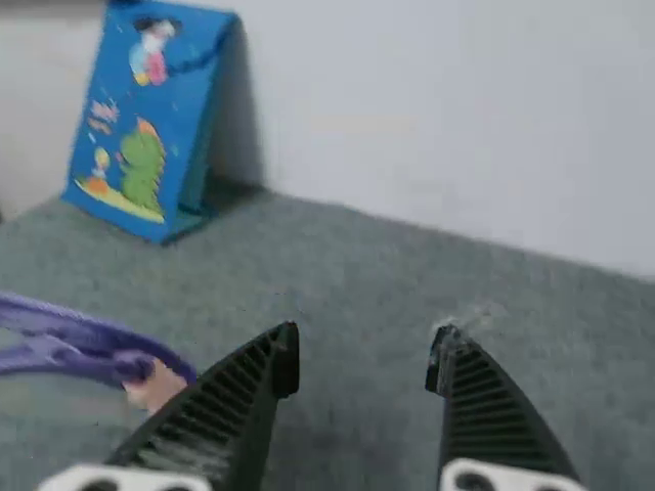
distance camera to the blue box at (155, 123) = 18.8 inches
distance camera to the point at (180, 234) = 20.4 inches
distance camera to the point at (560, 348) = 14.0 inches
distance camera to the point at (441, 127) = 16.9 inches
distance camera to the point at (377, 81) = 17.3 inches
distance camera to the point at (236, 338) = 15.3 inches
